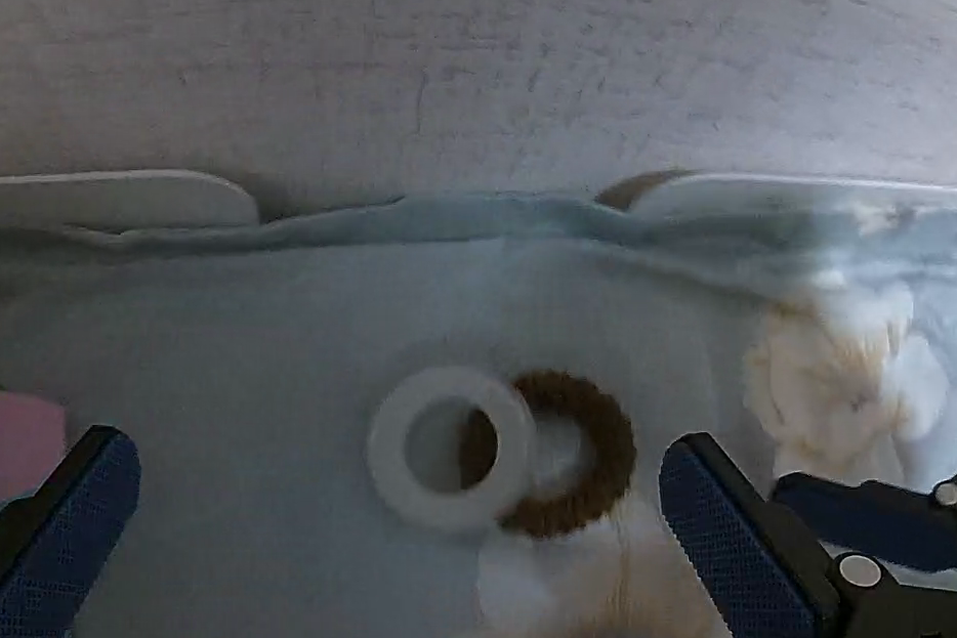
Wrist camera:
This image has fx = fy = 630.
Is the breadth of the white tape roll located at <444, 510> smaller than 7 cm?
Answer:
Yes.
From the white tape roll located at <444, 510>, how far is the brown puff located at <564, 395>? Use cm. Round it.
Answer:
Best guess: 4 cm.
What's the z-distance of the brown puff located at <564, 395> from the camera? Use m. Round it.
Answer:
0.15 m from the camera.
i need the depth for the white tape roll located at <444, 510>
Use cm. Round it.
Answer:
Estimated at 14 cm.
